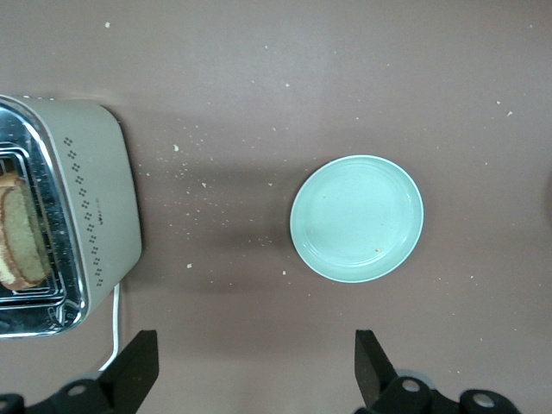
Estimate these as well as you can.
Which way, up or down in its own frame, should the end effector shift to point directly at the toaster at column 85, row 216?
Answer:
Up.
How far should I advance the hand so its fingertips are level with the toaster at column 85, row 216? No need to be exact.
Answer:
19cm.
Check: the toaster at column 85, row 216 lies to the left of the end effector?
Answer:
Yes.
